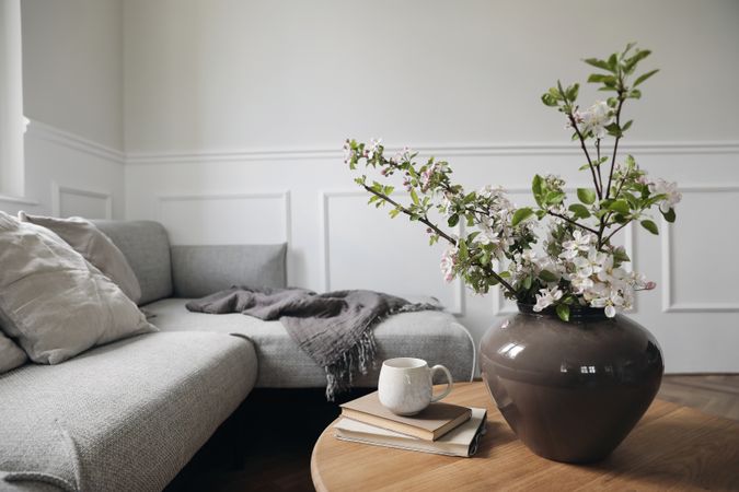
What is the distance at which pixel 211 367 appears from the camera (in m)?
1.14

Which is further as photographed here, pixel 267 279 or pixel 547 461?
pixel 267 279

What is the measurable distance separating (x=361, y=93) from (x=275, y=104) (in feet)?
1.56

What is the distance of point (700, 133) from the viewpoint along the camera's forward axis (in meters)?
2.52

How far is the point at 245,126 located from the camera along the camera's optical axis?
8.41ft

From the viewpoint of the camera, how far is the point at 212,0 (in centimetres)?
255

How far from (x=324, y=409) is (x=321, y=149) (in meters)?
1.34

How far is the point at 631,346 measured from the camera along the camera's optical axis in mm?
614

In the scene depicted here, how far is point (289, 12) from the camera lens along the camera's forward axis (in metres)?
2.54

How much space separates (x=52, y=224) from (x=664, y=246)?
2737 millimetres

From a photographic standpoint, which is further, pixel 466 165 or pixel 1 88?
pixel 466 165

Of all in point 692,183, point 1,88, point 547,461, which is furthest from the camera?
point 692,183

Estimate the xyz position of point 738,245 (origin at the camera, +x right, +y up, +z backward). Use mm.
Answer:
(1959, 3, -2494)

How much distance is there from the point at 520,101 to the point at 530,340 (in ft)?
7.16

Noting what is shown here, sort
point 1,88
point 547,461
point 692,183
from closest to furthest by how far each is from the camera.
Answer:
point 547,461, point 1,88, point 692,183

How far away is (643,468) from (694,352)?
232cm

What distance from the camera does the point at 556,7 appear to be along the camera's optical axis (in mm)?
2523

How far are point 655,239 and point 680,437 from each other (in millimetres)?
2100

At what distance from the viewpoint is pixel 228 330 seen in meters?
1.53

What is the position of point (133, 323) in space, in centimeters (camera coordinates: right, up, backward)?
(-65, -21, -130)

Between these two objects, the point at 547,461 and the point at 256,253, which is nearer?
the point at 547,461

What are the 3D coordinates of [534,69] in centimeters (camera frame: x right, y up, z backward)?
(89, 95, -252)

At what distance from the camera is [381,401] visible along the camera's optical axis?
0.74 metres
